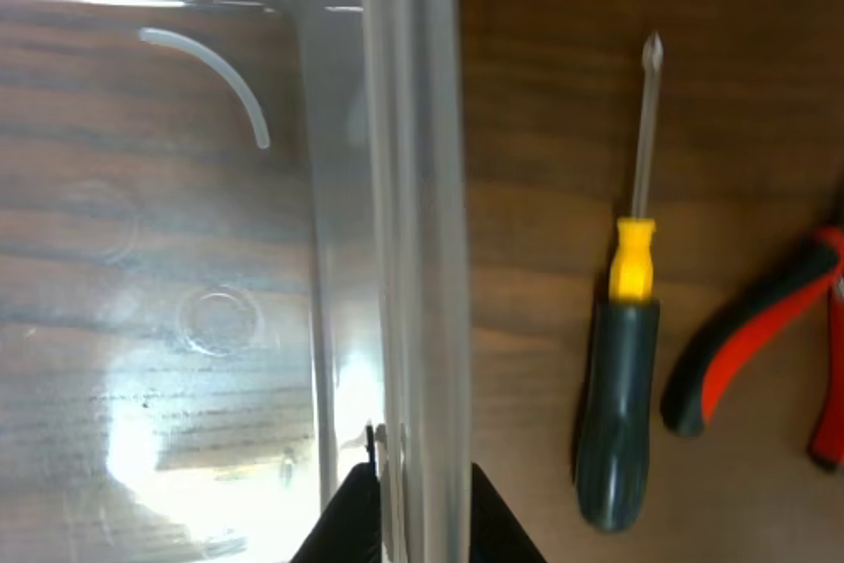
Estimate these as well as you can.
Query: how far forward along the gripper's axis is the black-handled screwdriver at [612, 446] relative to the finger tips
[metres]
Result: 0.063
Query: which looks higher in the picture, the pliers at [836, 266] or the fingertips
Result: the pliers at [836, 266]
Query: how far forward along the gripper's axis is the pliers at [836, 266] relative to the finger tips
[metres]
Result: 0.094
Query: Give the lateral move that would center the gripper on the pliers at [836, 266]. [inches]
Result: right: 5.3
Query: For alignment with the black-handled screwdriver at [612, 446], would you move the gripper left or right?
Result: right
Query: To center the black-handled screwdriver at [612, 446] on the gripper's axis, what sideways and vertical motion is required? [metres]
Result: right: 0.060, then down: 0.037
